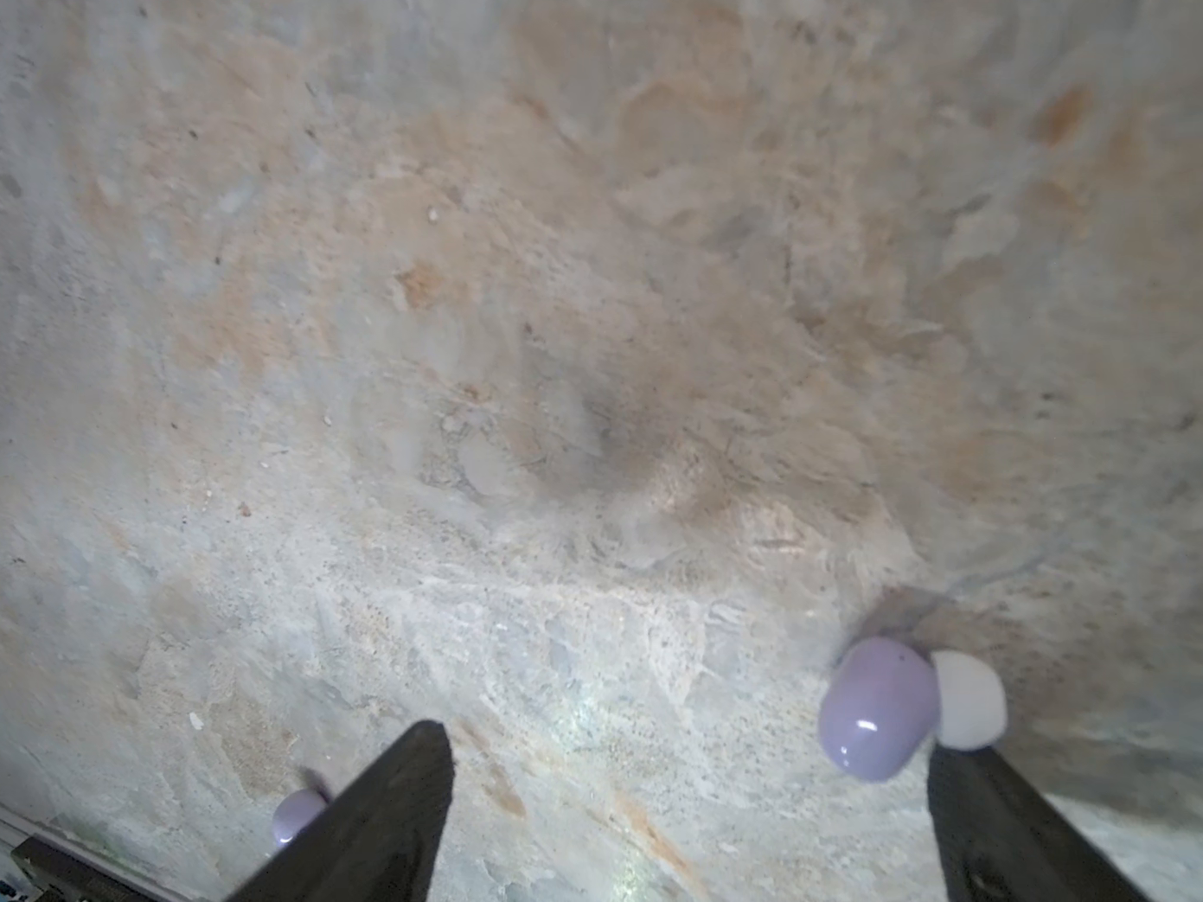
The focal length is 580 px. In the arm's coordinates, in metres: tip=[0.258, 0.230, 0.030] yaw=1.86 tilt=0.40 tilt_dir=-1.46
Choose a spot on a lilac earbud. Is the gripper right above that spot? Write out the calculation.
Lilac earbud: at (878, 716)
Going straight down, the gripper lands at: (706, 677)
Gap right in the image ≈ 0.030 m
Gap up in the image ≈ 0.014 m, after correcting for the viewing angle (in raw pixels, the point is below the landing spot)
Image right, in the arm's axes = (cos(yaw), sin(yaw)) = (cos(1.86), sin(1.86)) = (-0.285, 0.958)
Image up, in the arm's axes = (-sin(yaw), cos(yaw)) = (-0.958, -0.285)
Move = gap right × image right + gap up × image up = 0.030 × (-0.285, 0.958) + 0.014 × (-0.958, -0.285) = (-0.022, 0.025) m
Target = tip + move = (0.258, 0.230) + (-0.022, 0.025) = (0.236, 0.255) m
Distance to move = √((-0.022)² + 0.025²) = 0.033 m
Lined up (within 0.02 m)? 0.033 ≥ 0.02, so no
